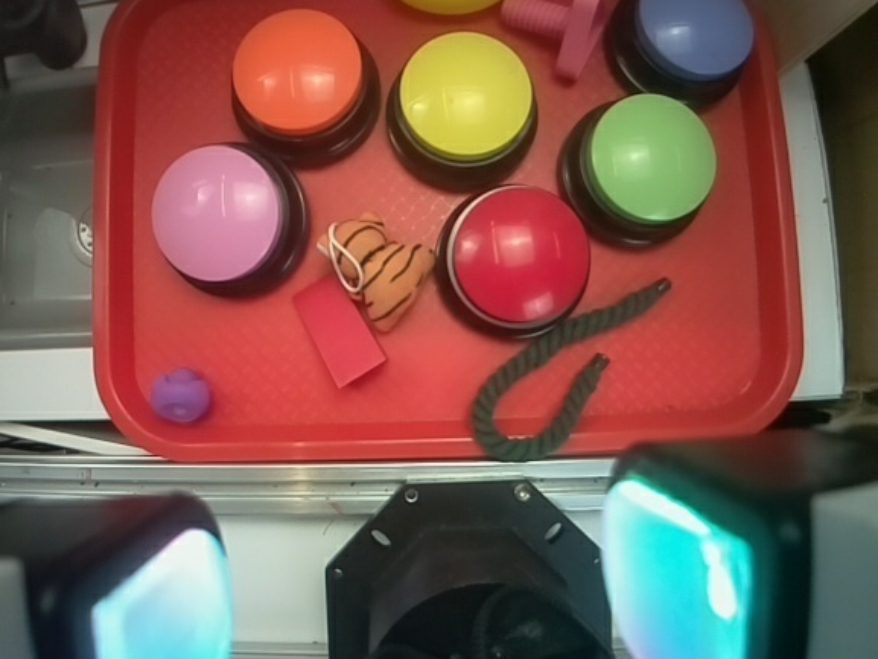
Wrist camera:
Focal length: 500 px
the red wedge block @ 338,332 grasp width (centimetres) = 3.0
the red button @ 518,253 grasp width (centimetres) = 7.4
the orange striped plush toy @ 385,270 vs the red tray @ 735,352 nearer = orange striped plush toy
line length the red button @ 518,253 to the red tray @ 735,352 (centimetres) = 15.4
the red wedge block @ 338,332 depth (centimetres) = 27.3
